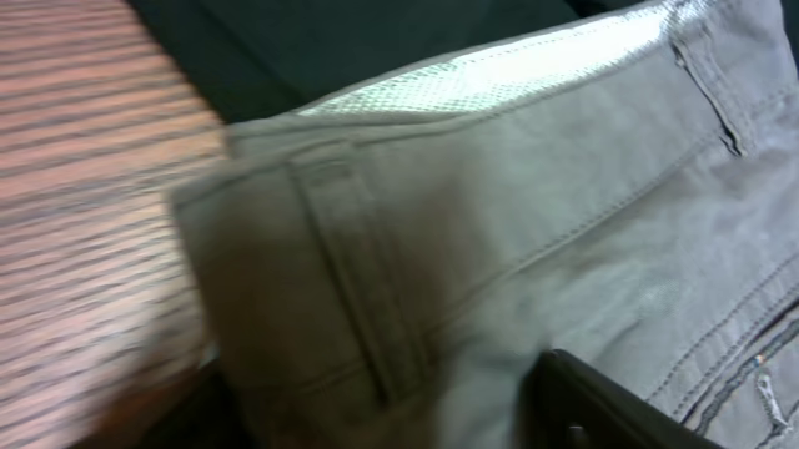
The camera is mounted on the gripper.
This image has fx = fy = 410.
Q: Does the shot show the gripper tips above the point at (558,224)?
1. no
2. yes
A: 1
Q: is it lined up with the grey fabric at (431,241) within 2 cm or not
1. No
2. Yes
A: 1
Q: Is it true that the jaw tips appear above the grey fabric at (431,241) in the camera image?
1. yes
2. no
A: 2
